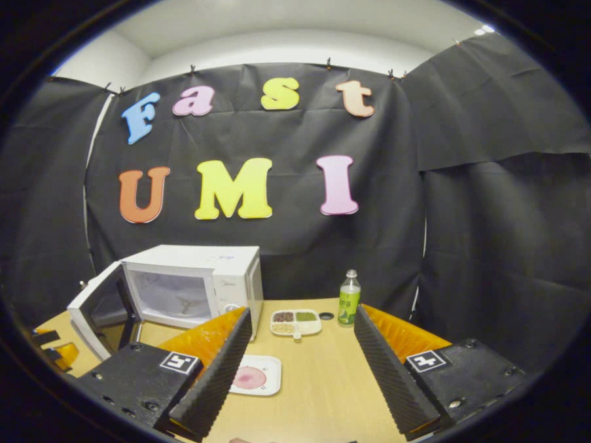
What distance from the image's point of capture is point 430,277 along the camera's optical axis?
809 mm

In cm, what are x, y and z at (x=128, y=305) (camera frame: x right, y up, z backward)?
(-50.4, -28.2, -42.8)

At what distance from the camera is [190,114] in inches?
32.30

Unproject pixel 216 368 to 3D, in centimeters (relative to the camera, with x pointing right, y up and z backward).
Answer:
(-3.5, -7.4, -6.6)

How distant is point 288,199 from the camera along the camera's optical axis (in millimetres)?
881

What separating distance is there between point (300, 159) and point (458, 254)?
82.7 centimetres

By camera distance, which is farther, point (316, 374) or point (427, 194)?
point (427, 194)

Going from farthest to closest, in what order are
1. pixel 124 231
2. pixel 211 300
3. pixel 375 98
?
pixel 375 98 > pixel 124 231 > pixel 211 300

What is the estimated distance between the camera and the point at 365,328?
0.373 feet

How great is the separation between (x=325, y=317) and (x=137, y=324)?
639 mm

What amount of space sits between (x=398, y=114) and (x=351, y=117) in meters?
0.292

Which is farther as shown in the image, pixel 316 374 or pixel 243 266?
pixel 243 266

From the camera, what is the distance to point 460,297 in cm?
60.0

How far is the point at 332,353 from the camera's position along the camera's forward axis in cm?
43.1

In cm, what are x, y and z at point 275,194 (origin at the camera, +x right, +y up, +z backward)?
(-8.3, 13.0, -88.2)

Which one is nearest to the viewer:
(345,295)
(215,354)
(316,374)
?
(215,354)

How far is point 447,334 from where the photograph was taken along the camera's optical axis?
0.601 meters

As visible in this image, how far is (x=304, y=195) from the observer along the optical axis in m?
0.880

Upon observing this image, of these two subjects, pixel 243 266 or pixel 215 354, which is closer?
pixel 215 354

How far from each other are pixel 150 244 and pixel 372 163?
1.134 m

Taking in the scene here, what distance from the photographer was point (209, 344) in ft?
0.286

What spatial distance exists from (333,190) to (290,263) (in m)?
0.396

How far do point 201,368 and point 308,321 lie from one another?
23.62 inches
